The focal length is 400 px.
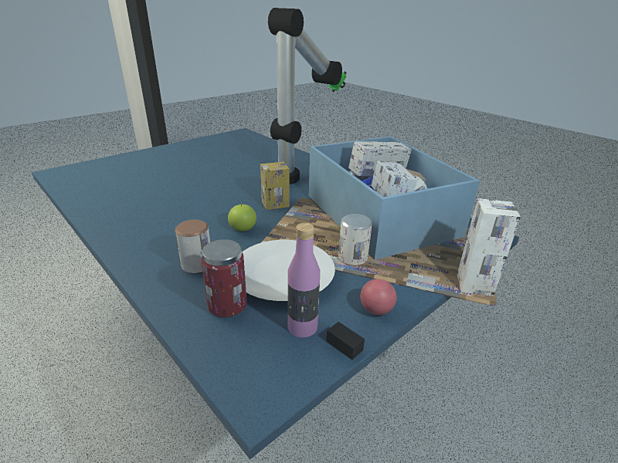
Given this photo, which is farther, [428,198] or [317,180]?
[317,180]

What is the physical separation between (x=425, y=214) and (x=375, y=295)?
312mm

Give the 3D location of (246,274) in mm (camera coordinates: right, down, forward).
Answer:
(-146, 99, 917)

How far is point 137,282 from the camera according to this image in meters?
0.902

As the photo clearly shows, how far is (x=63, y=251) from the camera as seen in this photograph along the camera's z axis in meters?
2.165

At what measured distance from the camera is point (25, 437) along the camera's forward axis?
4.142 feet

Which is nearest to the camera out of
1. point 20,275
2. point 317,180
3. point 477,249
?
point 477,249

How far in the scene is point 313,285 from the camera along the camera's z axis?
2.329 ft

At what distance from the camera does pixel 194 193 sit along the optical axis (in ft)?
4.300

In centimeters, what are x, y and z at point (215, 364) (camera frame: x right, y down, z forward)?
(-16.8, 23.8, 70.7)

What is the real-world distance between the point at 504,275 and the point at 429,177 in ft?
3.891

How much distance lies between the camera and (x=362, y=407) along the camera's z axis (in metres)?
1.384

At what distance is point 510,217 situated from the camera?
2.580ft

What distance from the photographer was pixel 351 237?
3.053ft

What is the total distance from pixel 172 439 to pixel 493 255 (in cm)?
111.8

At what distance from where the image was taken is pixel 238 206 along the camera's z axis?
3.554 ft

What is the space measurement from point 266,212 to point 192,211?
0.222 metres

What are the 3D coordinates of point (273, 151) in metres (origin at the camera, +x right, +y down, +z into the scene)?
(-0.153, -0.340, 1.681)

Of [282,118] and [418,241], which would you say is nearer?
[418,241]

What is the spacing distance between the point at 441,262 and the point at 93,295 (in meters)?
1.614

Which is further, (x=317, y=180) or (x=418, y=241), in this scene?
(x=317, y=180)

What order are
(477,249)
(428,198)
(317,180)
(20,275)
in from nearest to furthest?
(477,249)
(428,198)
(317,180)
(20,275)

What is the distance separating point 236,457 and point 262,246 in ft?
2.306
